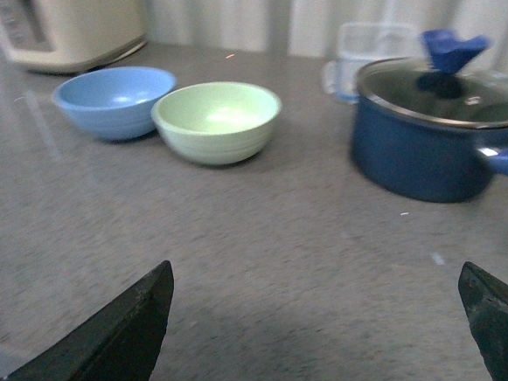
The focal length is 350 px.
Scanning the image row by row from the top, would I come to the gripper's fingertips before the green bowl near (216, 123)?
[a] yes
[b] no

b

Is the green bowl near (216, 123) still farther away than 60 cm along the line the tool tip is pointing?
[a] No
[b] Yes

a

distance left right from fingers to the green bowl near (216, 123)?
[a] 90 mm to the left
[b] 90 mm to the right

a

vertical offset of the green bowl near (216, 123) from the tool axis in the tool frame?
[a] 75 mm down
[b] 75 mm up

a

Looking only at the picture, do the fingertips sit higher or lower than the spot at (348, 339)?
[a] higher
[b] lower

a

